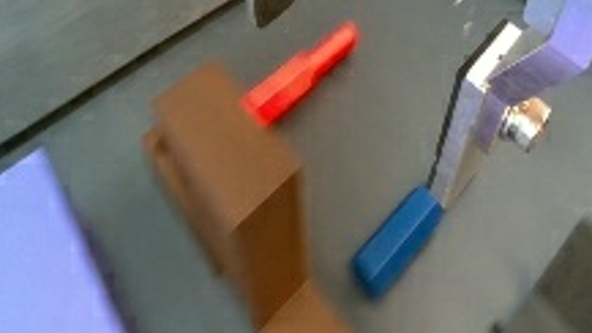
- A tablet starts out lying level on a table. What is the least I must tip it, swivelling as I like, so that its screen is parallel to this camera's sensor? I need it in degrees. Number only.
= 37
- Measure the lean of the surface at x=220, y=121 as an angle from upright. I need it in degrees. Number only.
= 90
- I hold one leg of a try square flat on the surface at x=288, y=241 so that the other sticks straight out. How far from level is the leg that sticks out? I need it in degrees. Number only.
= 0
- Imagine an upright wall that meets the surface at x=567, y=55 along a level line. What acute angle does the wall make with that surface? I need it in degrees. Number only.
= 7
